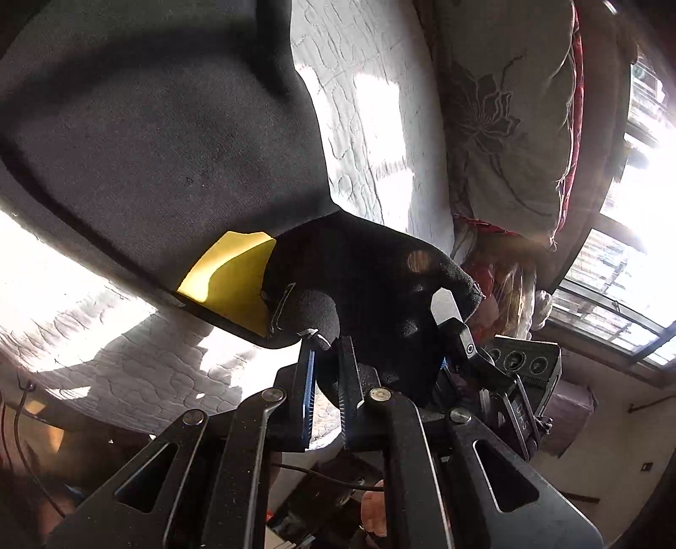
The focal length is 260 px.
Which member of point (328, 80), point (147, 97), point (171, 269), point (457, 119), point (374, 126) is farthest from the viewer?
point (457, 119)

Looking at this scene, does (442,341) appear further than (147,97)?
Yes

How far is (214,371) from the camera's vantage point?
0.576ft

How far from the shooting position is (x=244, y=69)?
0.275 ft

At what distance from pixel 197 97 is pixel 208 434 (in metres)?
0.119

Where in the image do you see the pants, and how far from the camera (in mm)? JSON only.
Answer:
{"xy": [160, 139], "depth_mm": 79}

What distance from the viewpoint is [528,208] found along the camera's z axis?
0.381m

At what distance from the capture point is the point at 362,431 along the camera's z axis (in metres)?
0.067

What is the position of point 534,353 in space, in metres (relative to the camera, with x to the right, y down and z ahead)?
(0.196, 0.072, 0.178)

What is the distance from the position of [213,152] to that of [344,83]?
0.406 feet

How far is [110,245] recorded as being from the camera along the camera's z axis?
0.083 metres

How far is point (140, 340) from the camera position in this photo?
122 millimetres

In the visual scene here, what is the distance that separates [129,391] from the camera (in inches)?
4.88

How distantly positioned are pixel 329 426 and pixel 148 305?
36.4cm

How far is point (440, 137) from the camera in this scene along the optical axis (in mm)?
363

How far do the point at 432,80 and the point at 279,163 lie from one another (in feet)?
1.122

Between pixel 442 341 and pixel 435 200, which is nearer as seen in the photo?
pixel 442 341

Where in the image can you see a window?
[625,262]

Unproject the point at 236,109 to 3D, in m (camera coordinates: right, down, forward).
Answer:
(-0.038, -0.073, 0.091)
